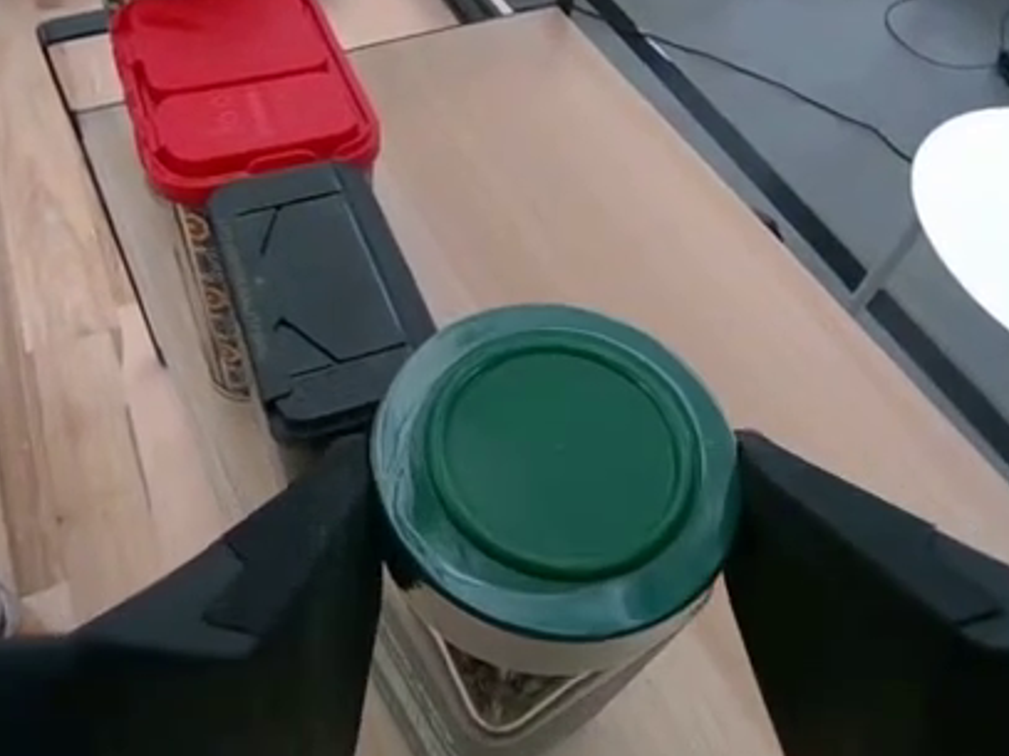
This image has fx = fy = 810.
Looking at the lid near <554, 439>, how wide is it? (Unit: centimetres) 4.2 cm
